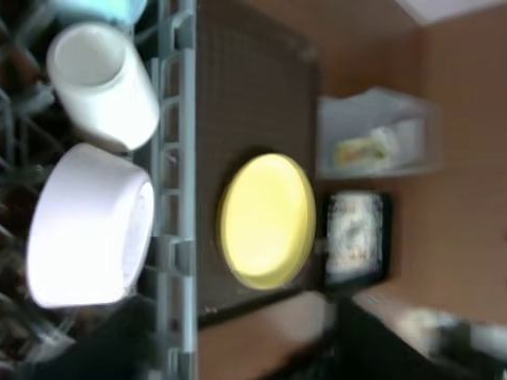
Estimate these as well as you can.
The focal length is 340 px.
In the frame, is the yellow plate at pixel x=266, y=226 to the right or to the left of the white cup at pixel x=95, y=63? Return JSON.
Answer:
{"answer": "right"}
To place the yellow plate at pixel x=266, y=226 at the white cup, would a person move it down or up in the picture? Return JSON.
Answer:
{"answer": "up"}
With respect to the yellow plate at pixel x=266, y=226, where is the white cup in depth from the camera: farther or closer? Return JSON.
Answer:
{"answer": "closer"}
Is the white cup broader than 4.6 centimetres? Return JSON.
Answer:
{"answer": true}
